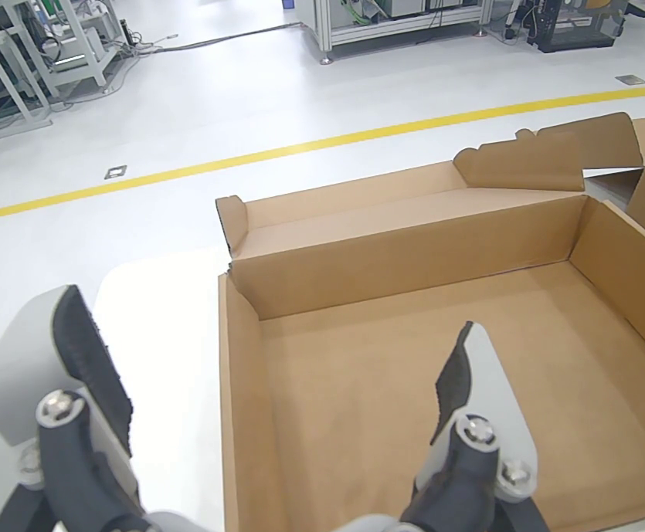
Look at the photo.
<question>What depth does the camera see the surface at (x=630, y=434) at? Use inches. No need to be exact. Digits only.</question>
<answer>10</answer>
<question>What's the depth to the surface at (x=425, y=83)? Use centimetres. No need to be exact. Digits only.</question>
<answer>245</answer>
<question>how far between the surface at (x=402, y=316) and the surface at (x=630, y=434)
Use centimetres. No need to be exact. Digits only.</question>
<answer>17</answer>
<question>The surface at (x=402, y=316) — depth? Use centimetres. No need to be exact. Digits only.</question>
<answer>34</answer>
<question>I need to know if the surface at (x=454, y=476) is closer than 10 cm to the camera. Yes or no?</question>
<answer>yes</answer>
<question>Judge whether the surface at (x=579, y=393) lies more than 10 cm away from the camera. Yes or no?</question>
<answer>yes</answer>
